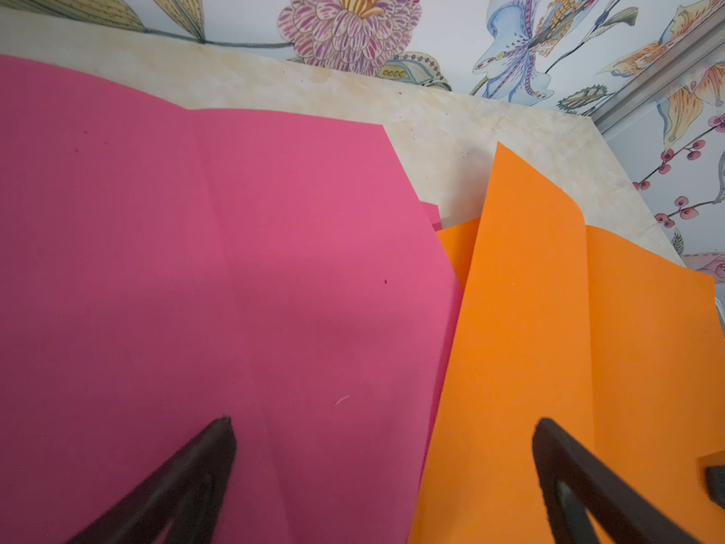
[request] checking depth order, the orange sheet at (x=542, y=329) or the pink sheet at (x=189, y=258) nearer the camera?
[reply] That would be the pink sheet.
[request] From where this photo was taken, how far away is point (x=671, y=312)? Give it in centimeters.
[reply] 20.8 cm or so.
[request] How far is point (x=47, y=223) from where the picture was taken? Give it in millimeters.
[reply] It's 103 mm away.
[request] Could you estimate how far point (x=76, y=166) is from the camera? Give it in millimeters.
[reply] 112 mm, roughly.
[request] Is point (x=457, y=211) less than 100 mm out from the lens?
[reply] no
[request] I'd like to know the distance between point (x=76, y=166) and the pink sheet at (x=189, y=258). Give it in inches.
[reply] approx 1.9 in
